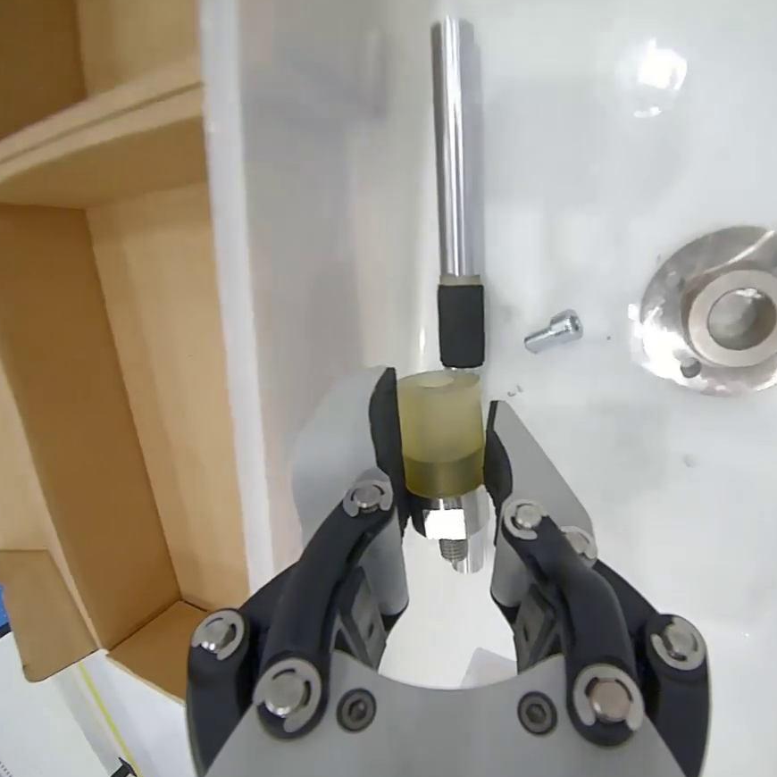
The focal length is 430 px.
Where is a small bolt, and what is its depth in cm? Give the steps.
Pixel: (554, 330)
Opposite edges: (525, 348), (580, 320)
Apparent size = sqrt((580 - 525)**2 + (348 - 320)**2) = 62 px
Real size ~ 2.4 cm
Depth = focal length * real size / apparent size = 430 * 2.4 / 62 = 16.6 cm
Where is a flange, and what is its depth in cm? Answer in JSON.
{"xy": [733, 312], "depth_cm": 14.5}
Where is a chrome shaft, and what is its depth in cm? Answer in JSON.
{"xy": [450, 155], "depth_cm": 15.8}
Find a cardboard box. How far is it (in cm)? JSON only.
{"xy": [48, 335], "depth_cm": 25.6}
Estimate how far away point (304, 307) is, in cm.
16.7
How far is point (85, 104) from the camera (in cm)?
14.9
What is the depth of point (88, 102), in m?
0.148
